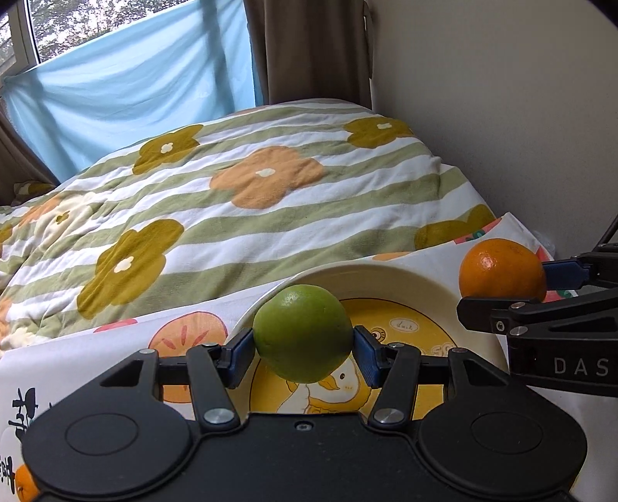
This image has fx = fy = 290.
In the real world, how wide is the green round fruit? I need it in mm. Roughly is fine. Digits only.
46
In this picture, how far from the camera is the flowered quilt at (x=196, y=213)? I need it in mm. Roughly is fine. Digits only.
618
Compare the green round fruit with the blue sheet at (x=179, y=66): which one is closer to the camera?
green round fruit
